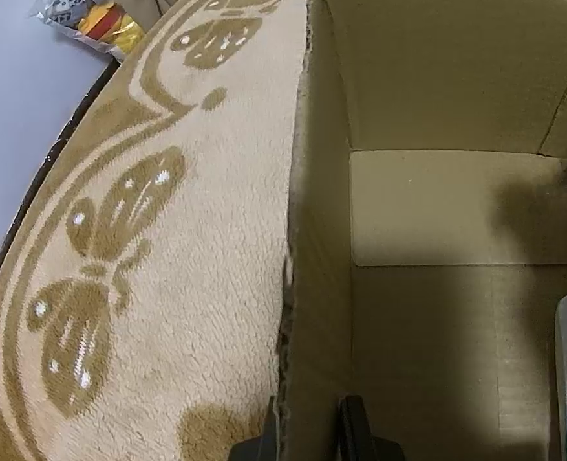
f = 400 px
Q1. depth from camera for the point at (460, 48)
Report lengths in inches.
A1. Around 5.6 in.

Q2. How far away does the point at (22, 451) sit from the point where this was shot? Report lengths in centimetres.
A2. About 21.1 cm from the camera.

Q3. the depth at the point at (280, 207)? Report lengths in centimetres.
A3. About 22.6 cm from the camera.

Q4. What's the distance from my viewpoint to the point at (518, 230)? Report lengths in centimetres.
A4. Somewhere near 17.6 cm.

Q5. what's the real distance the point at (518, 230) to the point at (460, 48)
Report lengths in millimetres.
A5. About 94 mm.

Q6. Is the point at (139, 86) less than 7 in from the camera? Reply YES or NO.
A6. NO

